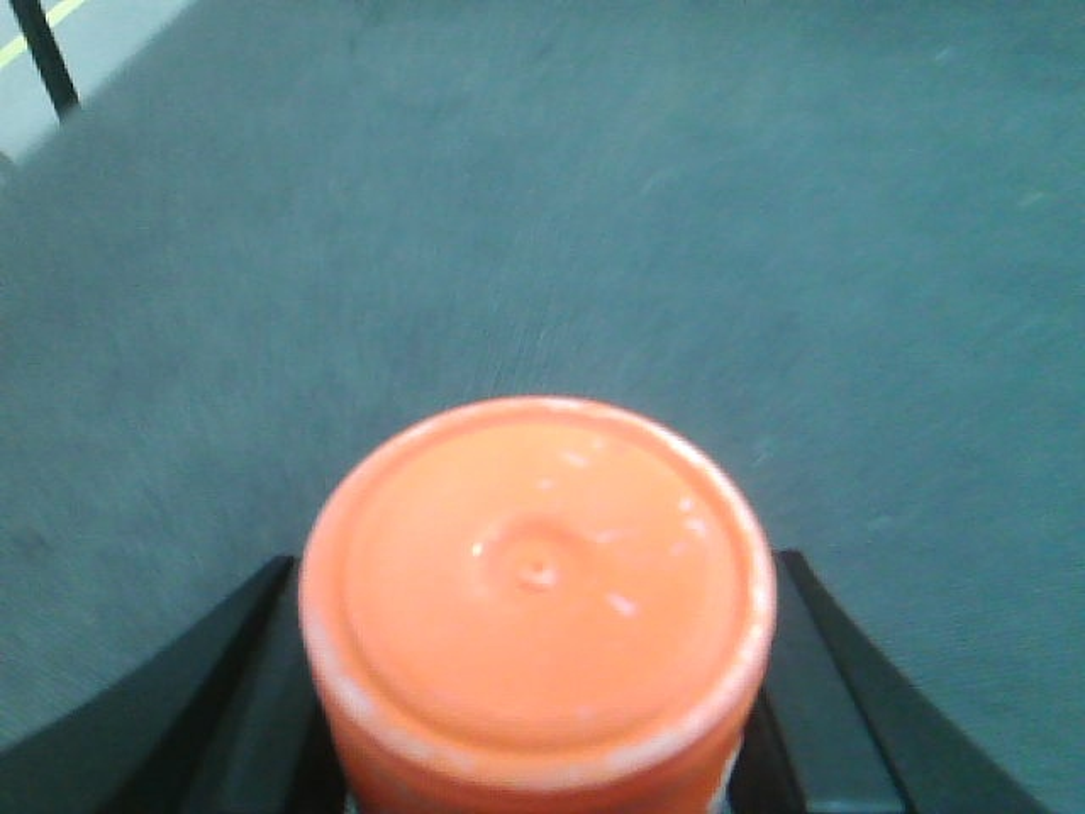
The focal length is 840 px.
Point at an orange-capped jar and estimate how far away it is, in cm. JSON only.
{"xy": [539, 584], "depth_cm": 7.9}
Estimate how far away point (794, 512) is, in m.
0.248
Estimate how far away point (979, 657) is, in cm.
22.0
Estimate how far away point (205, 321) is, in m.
0.293
